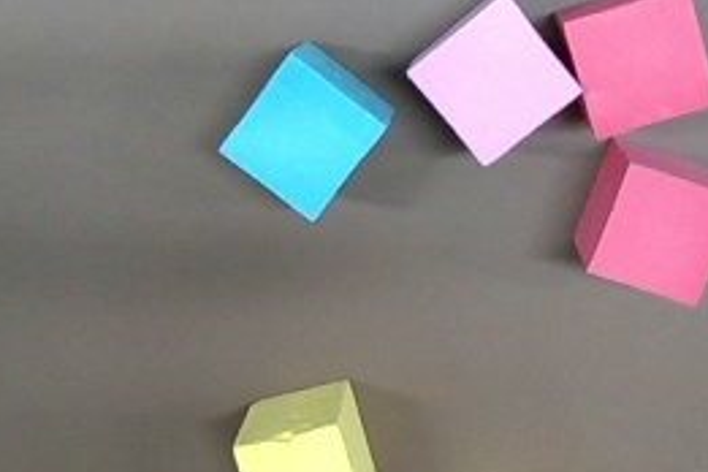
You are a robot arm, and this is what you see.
1. Suppose the pink block at pixel <495, 77> and the cyan block at pixel <313, 123> swapped positions. From the camera's view, which side of the pink block at pixel <495, 77> would the cyan block at pixel <313, 123> sit on, right or left?
[A] right [B] left
A
2. Which horizontal direction in the image must a gripper holding the pink block at pixel <495, 77> go to deliver it to the cyan block at pixel <313, 123>, left or right?
[A] left [B] right
A
